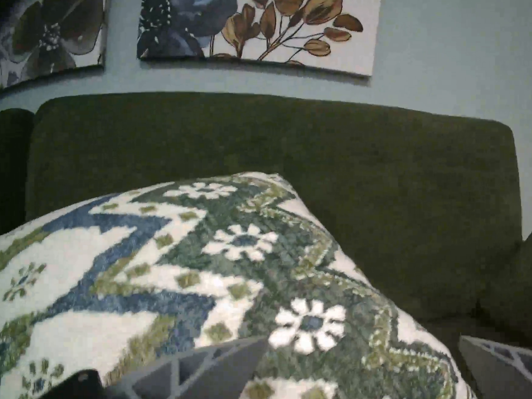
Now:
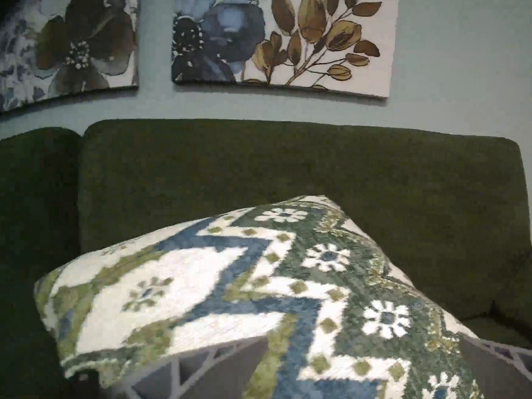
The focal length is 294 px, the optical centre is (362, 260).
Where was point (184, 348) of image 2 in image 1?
[39, 350]
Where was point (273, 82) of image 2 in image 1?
[244, 56]
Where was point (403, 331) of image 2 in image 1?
[332, 342]
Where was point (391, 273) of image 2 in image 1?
[333, 265]
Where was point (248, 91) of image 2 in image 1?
[217, 67]
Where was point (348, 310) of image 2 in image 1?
[253, 312]
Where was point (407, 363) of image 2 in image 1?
[331, 386]
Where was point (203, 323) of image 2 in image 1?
[61, 321]
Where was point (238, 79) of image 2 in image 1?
[207, 54]
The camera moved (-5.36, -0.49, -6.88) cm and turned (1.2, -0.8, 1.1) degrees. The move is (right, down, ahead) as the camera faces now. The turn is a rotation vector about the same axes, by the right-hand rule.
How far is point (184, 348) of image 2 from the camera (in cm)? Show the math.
In image 1: (39, 350)
Lens distortion: too large to triangulate
Depth by eye ≈ 19.2 cm
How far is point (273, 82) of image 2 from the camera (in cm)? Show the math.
In image 1: (244, 56)
Lens distortion: too large to triangulate
Depth by eye ≈ 74.5 cm
